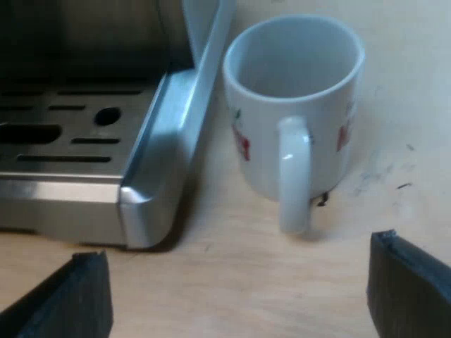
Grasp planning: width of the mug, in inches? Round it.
3 in
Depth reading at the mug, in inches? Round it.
12 in
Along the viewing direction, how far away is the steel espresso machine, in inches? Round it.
13 in
